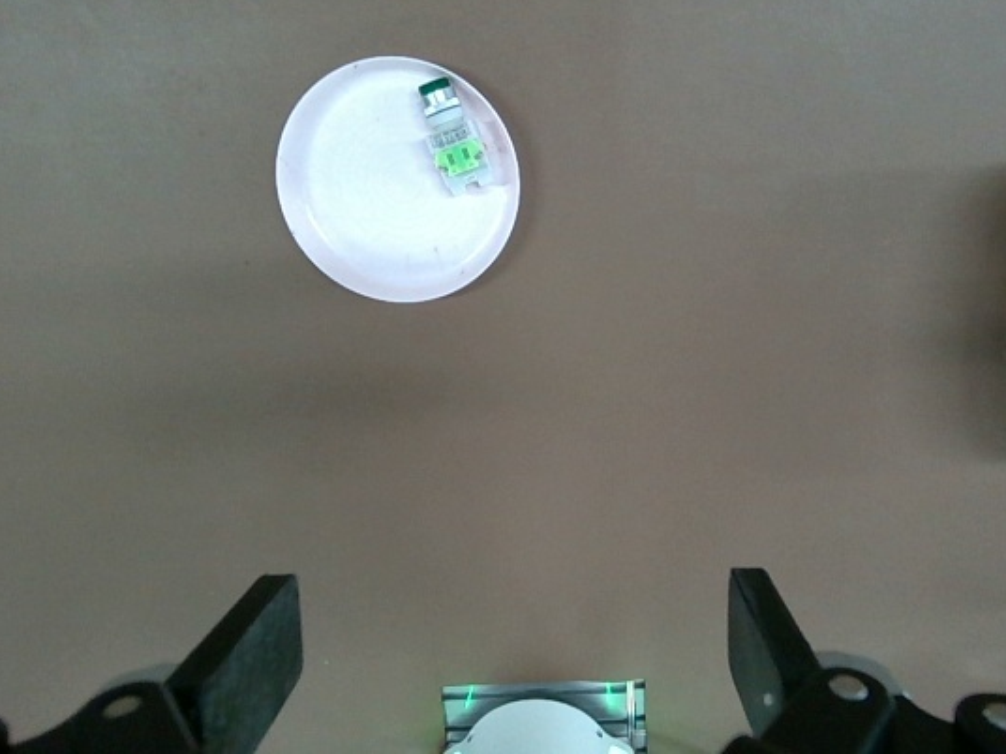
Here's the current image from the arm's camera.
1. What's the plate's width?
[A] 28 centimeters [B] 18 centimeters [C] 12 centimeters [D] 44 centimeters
B
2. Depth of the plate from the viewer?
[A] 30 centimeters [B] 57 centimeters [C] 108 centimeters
B
